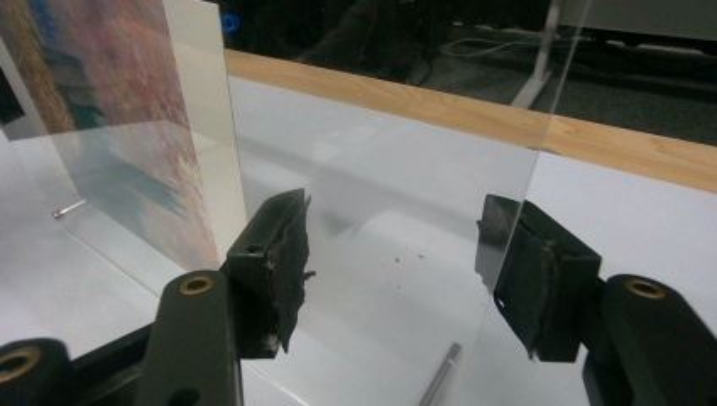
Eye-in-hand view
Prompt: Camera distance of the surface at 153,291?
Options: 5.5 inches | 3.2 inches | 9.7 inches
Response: 9.7 inches

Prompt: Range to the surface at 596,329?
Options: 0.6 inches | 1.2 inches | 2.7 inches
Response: 2.7 inches

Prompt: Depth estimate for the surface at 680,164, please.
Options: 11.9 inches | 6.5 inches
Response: 11.9 inches

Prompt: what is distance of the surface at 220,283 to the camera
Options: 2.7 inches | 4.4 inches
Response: 2.7 inches

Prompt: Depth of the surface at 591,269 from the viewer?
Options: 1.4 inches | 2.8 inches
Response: 2.8 inches

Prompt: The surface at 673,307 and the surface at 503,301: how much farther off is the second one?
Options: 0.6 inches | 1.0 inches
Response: 1.0 inches

